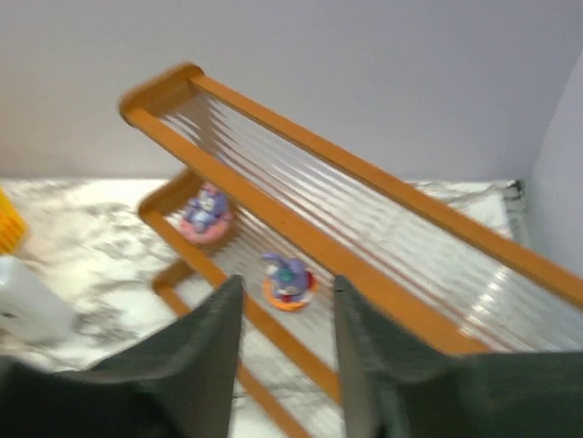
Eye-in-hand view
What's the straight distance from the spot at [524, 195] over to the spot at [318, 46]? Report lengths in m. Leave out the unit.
0.440
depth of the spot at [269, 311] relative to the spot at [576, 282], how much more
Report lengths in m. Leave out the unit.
0.174
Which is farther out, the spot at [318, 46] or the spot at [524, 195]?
spot at [524, 195]
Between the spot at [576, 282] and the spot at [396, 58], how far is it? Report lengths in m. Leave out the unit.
0.424
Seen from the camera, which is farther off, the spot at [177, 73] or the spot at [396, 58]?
spot at [396, 58]
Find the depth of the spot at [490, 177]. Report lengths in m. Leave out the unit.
0.730
